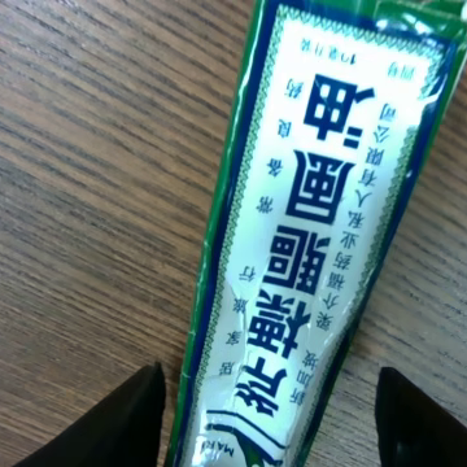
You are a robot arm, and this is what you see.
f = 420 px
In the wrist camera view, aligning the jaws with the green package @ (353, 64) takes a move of 1.2 cm right and 6.8 cm up.
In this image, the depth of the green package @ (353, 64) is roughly 5.7 cm.
